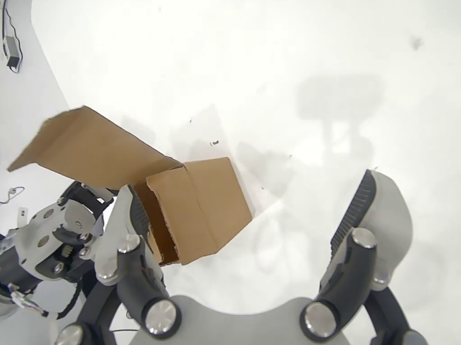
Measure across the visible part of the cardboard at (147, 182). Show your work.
Physical size ≈ 16.1 cm
Endpoints: (46, 120), (234, 235)
Apparent size = √((234 - 46)² + (235 - 120)²) = 220 px
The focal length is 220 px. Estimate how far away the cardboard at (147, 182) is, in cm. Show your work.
Depth = focal length · physical size / apparent size = 220 · 16.1 / 220 = 16.1 cm
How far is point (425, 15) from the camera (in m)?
0.16
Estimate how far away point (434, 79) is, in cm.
16.2
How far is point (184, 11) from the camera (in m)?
0.24
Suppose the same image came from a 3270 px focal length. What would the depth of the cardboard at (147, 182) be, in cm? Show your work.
Depth = focal length · physical size / apparent size = 3270 · 16.1 / 220 = 239.3 cm
